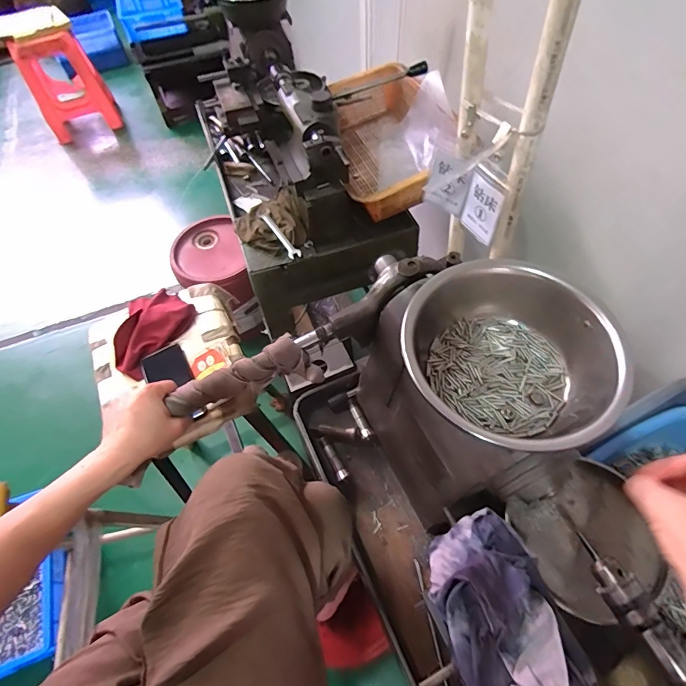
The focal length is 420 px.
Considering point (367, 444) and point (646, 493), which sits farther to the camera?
point (367, 444)

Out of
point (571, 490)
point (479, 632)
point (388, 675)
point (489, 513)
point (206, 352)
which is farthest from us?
point (388, 675)

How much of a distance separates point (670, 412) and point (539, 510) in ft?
0.820

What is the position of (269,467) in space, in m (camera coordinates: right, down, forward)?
(-0.078, 0.132, 0.441)

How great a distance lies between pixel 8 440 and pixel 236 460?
159.0 centimetres

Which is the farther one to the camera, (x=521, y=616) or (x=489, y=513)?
(x=489, y=513)

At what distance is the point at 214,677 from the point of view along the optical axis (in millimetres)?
335

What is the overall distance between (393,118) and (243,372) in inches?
35.44

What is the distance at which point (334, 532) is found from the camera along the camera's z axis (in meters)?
0.489

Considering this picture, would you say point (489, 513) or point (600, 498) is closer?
point (489, 513)

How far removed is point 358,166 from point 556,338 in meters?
0.782

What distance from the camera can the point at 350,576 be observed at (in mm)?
808

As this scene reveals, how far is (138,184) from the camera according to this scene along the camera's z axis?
2.312 meters

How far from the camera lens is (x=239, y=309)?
1442mm

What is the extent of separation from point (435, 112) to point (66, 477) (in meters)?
0.926

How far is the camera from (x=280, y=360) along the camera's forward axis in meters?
0.480

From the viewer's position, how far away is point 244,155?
109.9 centimetres

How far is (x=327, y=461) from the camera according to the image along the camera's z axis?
25.21 inches

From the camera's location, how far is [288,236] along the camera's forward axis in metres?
0.852

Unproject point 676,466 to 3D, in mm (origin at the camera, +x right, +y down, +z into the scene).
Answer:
(244, 90, 305)

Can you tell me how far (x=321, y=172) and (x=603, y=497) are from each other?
0.677 metres

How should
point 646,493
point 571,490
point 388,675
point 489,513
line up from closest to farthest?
point 646,493 < point 489,513 < point 571,490 < point 388,675

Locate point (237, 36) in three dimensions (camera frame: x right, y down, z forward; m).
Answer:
(-0.220, -0.643, 0.872)
